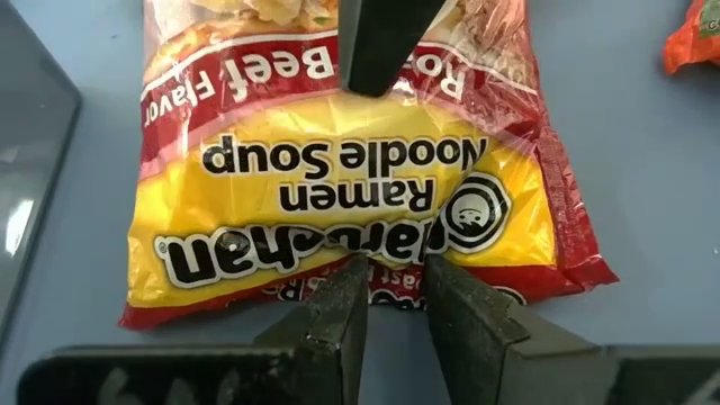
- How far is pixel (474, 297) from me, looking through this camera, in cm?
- about 7.6 centimeters
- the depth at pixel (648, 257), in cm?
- about 11.2 centimeters
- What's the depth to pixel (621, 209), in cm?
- about 12.0 centimeters
